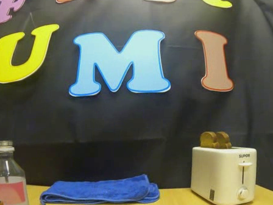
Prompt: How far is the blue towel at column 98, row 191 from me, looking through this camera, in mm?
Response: 486 millimeters

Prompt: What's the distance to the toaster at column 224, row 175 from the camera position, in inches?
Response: 15.8 inches

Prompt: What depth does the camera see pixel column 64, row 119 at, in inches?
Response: 25.7 inches

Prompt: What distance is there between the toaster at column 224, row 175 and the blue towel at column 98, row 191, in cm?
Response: 34.7 centimeters

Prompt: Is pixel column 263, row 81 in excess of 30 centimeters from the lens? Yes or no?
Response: yes

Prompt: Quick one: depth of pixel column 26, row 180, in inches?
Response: 23.8 inches

